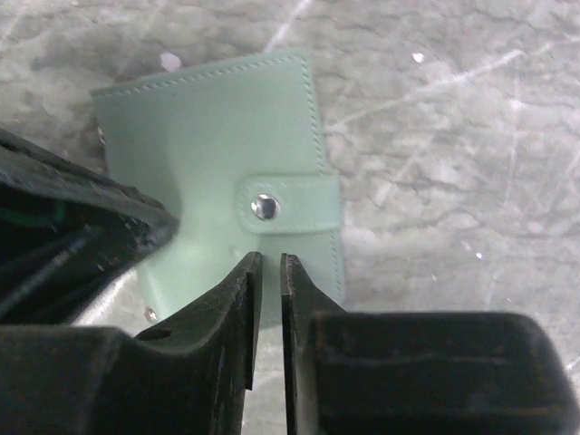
In camera coordinates, pixel x=281, y=165 has a depth of sixteen centimetres.
Weighing pixel x=144, y=175 against pixel x=449, y=289 for camera distance, the nearer is pixel x=144, y=175.
Pixel x=281, y=165 lies at a distance from pixel x=449, y=289 of about ten centimetres.
From where the picture was taken, pixel x=225, y=25 is about fourteen centimetres away.
The distance between the lens and pixel x=158, y=82 is fourteen centimetres.
Pixel x=26, y=73 sits fourteen centimetres from the camera.
The distance from the camera to pixel x=335, y=71 is sixteen centimetres.
The Euclidean distance from pixel x=225, y=25 to pixel x=144, y=175 measures six centimetres.
